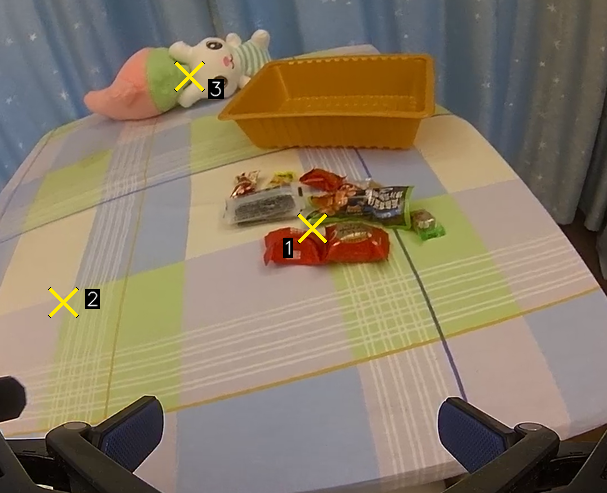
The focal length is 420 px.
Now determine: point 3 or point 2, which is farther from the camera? point 3
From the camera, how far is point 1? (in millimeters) 447 millimeters
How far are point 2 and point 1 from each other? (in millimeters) 301 millimeters
